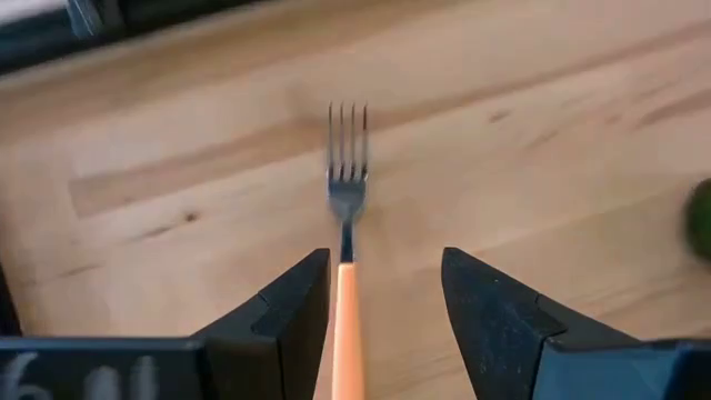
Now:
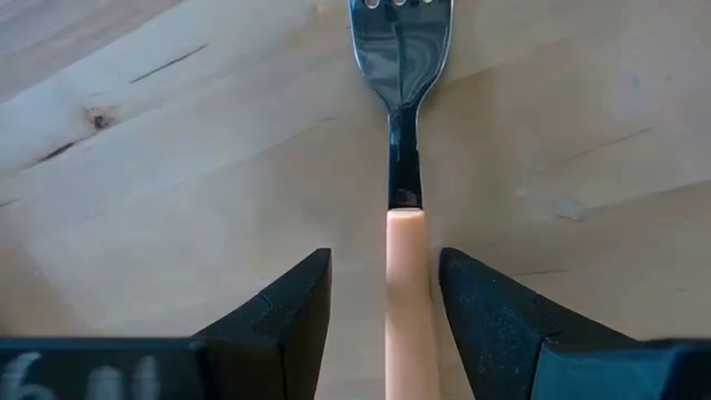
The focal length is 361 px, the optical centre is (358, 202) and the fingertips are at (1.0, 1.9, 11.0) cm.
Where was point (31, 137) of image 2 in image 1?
[146, 223]
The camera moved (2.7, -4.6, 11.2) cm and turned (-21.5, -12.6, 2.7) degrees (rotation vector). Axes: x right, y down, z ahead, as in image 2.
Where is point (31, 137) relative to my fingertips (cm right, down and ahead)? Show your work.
Match in image 1: (146, 223)
Lens distortion: small
Without the rotation = (146, 223) rotated by (21.5, 12.6, -2.7) degrees = (234, 96)
Shift in x = 234 - 31 = 203 px
Pixels from centre = 234 - 358 = -124 px
Depth = (focal length * move right - pixels from centre * move ahead) / shift = (361 * 2.7 - (-124) * 11.2) / 203 = (974.7 - (-1388.8)) / 203 = 2363.5 / 203 = 11.6 cm
Right of the camera = (x - centre x) * depth / focal length = (31 - 358) * 11.6 / 361 = -10.5 cm
Down from the camera = (y - centre y) * depth / focal length = (137 - 202) * 11.6 / 361 = -2.1 cm
From the fingertips = (right, down, depth) - fingertips = (-10.5, -2.1, 11.6) - (1.0, 1.9, 11.0) = (-11.5, -4.0, 0.6) cm
Would closing now pinch that exact spot? no
